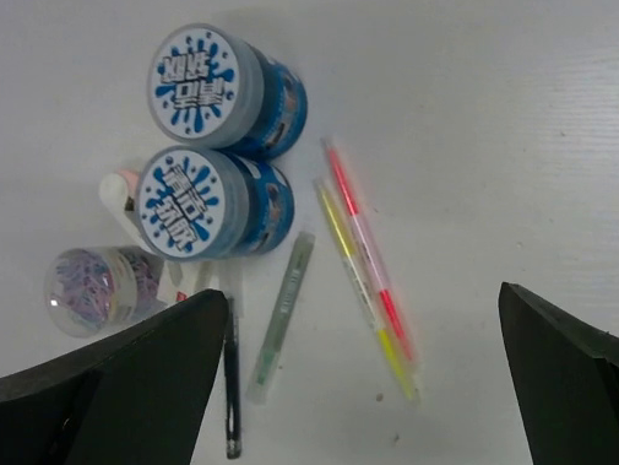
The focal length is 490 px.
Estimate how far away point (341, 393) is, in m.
0.306
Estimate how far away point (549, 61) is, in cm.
26.1
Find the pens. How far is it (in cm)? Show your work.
Location: (282, 312)
Opposite edges: (254, 403), (308, 233)
Apparent size = √((308 − 254)² + (403 − 233)²) = 178 px
Actual size ≈ 12.3 cm
Distance from the camera = focal length × actual size ÷ apparent size = 490 × 12.3 ÷ 178 = 33.9 cm
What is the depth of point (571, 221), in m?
0.259
